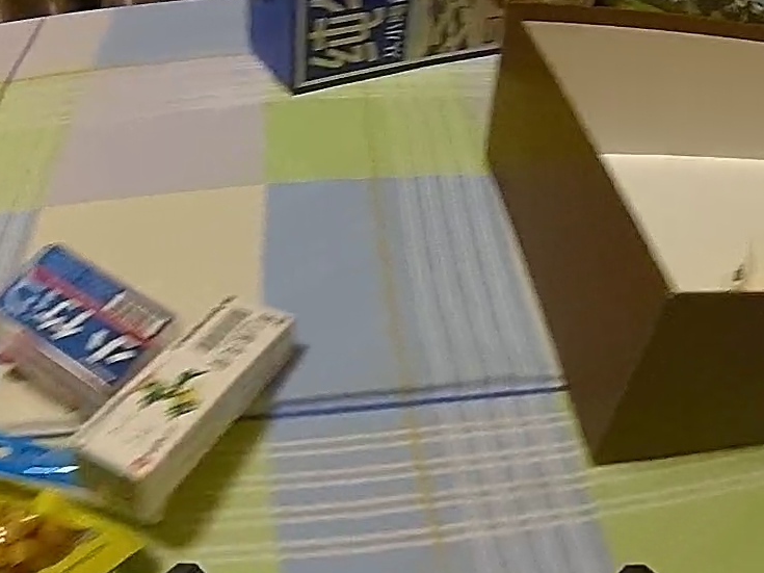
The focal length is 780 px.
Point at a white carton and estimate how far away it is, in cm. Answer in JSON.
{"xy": [185, 419], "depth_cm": 30.6}
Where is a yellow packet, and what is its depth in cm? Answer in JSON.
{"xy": [27, 550], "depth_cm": 26.6}
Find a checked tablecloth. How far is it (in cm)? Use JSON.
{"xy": [409, 269], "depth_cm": 43.5}
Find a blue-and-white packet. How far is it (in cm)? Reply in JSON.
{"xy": [80, 327], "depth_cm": 32.3}
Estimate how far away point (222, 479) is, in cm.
34.5
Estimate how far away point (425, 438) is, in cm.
36.9
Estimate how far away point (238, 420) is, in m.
0.365
